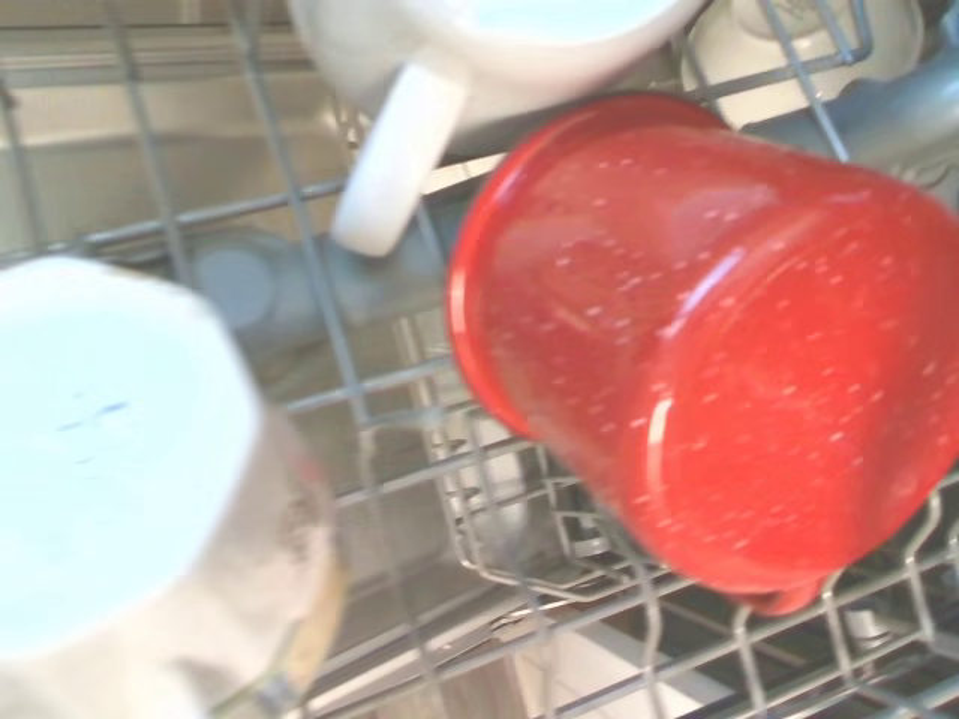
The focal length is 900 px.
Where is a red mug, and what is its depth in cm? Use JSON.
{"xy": [705, 331], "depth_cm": 14.5}
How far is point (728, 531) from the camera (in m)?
0.16
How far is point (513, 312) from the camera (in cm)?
19.1
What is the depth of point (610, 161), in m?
0.19
